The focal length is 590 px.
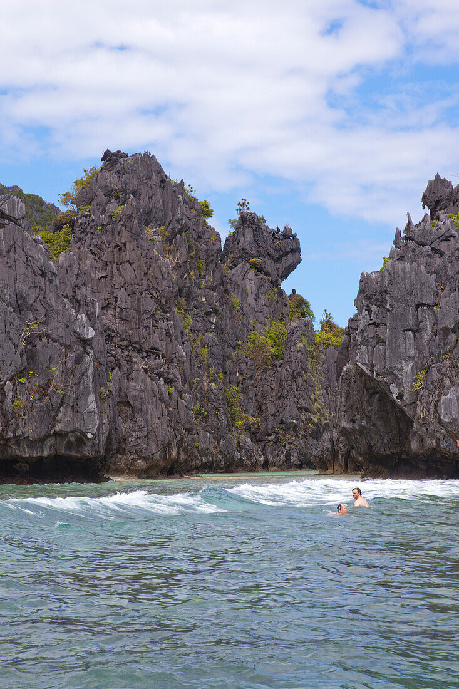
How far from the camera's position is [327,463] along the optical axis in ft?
188

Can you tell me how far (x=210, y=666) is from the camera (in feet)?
19.7

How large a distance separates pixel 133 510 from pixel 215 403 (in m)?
46.7

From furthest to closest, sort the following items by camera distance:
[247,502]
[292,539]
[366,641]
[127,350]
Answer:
[127,350]
[247,502]
[292,539]
[366,641]

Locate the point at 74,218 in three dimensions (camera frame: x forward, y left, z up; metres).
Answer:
(60.84, 16.07, 12.99)

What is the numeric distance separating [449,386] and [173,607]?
30970mm

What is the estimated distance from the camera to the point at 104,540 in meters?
13.2

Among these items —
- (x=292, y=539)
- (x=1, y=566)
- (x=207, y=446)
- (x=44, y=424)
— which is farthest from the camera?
(x=207, y=446)

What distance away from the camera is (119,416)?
154 feet

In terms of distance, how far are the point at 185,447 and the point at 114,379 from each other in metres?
9.31

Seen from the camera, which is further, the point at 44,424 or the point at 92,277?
the point at 92,277

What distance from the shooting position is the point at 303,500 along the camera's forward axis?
78.3 ft

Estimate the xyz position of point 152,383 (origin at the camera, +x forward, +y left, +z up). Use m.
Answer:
(49.16, 6.44, -3.27)

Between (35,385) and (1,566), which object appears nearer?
(1,566)

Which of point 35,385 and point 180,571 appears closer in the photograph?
point 180,571

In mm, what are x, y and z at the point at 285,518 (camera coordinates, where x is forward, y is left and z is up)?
(17469, -1675, -5182)

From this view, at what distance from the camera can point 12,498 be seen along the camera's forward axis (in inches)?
816

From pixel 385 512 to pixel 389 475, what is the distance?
26128 mm

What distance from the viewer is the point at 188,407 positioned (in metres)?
53.2

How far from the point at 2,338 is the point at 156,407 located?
56.0ft

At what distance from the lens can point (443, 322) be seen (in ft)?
122

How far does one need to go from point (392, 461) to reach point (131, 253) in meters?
28.2

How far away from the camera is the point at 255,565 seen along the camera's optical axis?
10.8 m
